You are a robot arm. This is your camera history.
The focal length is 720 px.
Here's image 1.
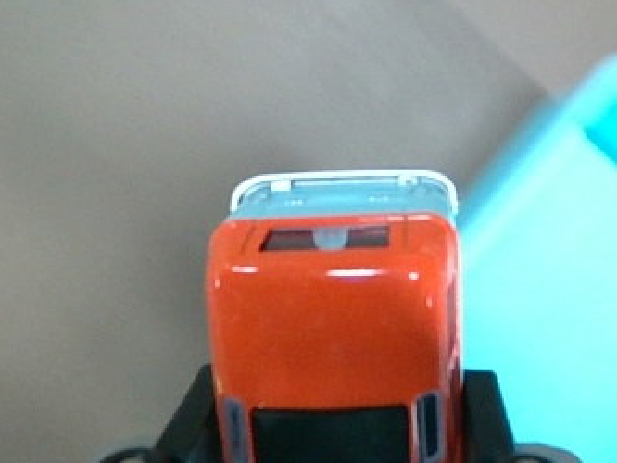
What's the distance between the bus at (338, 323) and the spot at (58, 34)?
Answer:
28.7 cm
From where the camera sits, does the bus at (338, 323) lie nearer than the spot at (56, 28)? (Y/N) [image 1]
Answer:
Y
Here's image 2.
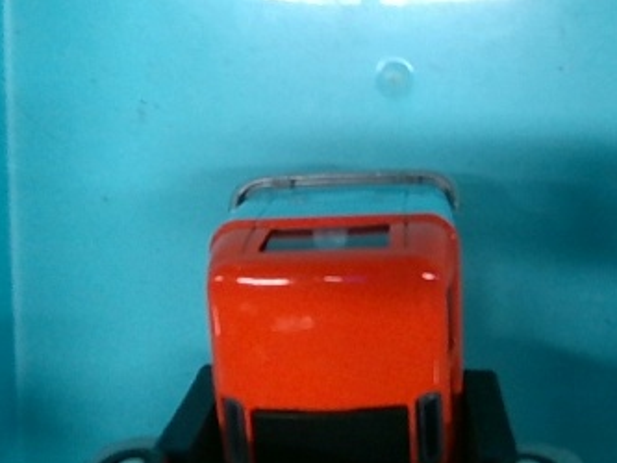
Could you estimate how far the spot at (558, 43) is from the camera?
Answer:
17.1 cm
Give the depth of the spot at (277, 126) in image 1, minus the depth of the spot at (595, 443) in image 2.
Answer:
17.0 cm
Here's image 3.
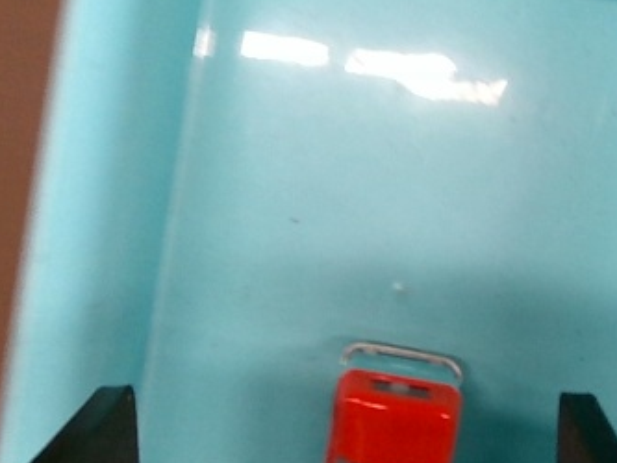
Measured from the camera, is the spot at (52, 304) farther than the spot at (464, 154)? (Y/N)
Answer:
N
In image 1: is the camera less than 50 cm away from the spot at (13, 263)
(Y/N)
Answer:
Y
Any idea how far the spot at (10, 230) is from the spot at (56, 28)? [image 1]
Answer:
10.1 cm
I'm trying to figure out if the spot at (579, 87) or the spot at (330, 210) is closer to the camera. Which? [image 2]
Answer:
the spot at (330, 210)
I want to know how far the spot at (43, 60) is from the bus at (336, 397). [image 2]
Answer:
12.8 cm
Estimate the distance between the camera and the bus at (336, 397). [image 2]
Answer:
13.3 cm
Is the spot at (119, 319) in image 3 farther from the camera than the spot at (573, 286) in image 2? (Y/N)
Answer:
Y
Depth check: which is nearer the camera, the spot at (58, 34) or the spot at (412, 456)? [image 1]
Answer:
the spot at (412, 456)
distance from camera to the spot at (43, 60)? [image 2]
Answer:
20.1 cm
